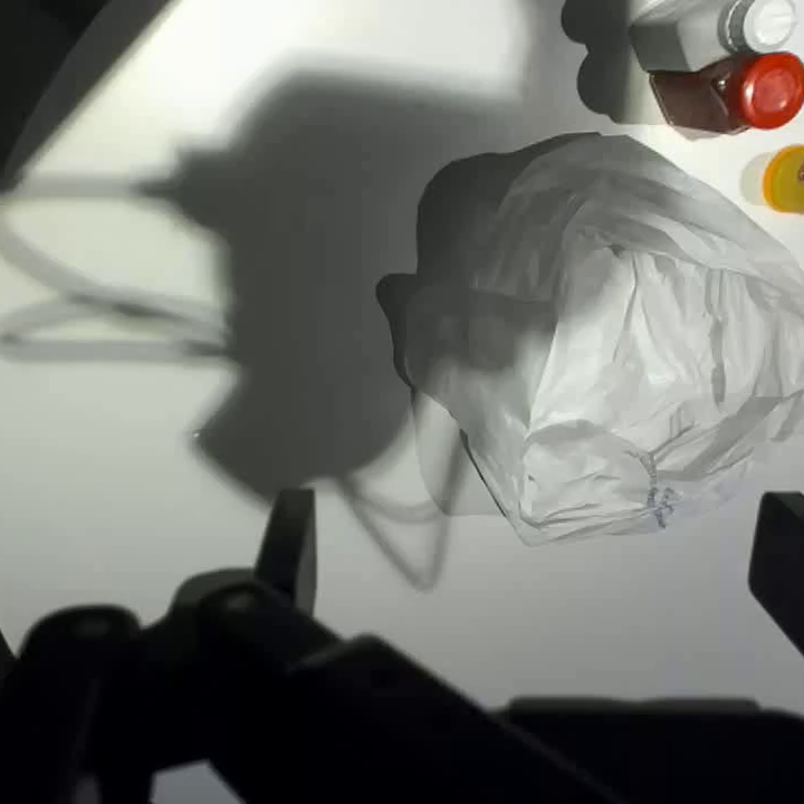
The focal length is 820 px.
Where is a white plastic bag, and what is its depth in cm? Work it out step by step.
Location: (615, 331)
Edges: (450, 415), (760, 229)
Span in pixels = √((760 - 450)² + (415 - 229)²) = 362 px
Real span ≈ 26.7 cm
Depth = focal length · real span / span in pixels = 820 · 26.7 / 362 = 60.5 cm
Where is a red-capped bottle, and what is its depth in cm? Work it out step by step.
Location: (744, 93)
Edges: (727, 59), (735, 132)
Span in pixels = √((735 - 727)² + (132 - 59)²) = 73 px
Real span ≈ 4.4 cm
Depth = focal length · real span / span in pixels = 820 · 4.4 / 73 = 49.4 cm
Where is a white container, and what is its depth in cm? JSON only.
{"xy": [689, 31], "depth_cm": 51.6}
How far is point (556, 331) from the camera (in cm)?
59.1
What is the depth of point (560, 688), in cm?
80.9
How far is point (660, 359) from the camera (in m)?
0.628
